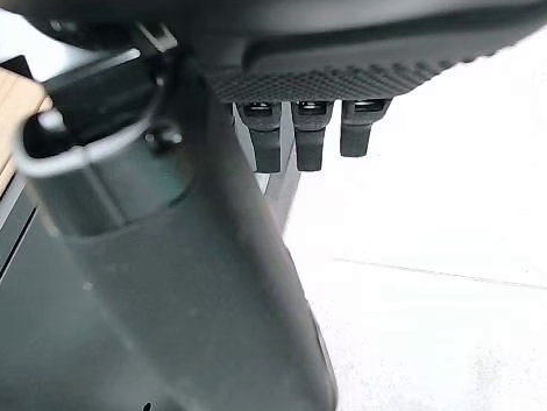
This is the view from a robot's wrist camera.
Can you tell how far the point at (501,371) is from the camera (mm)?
417 millimeters
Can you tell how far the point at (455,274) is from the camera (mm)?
480 millimeters
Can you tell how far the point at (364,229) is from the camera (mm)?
567 millimeters
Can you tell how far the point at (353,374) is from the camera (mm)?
490 millimeters
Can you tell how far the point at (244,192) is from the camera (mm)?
71 millimeters
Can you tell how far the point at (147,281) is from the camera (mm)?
63 millimeters
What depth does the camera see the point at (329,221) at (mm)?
604 millimeters
